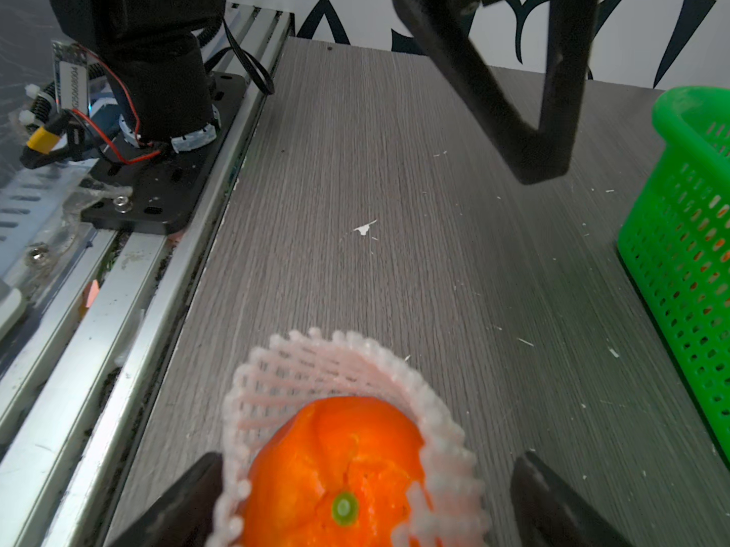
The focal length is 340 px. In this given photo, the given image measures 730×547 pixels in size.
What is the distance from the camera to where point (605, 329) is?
0.714ft

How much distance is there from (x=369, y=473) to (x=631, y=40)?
2.284 feet

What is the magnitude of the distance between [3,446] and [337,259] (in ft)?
0.583

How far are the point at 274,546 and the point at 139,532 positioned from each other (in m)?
0.029

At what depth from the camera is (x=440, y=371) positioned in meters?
0.188

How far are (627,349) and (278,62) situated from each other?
0.434 metres

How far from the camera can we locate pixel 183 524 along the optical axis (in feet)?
0.232

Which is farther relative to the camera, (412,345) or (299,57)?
(299,57)

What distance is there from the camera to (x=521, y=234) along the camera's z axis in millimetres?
264

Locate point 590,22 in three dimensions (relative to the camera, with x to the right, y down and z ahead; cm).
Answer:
(6.8, -7.1, 10.0)

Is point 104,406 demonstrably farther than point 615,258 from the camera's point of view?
No

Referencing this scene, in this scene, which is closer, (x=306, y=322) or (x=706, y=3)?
(x=306, y=322)

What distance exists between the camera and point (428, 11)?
0.346 ft

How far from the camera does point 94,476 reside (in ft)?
0.477

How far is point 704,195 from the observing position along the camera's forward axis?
7.12 inches

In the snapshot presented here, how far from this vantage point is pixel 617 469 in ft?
0.545

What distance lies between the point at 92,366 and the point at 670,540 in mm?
283

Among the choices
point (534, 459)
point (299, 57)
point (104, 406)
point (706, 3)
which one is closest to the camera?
point (534, 459)

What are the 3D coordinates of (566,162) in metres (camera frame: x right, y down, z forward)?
(0.066, -0.034, 0.110)

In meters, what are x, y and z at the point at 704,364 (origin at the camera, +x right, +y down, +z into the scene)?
(0.186, 0.046, 0.181)

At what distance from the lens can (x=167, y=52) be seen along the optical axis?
0.222 meters

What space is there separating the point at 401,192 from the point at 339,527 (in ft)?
0.771

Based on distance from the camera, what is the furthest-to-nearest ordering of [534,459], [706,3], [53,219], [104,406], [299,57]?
[706,3]
[299,57]
[53,219]
[104,406]
[534,459]
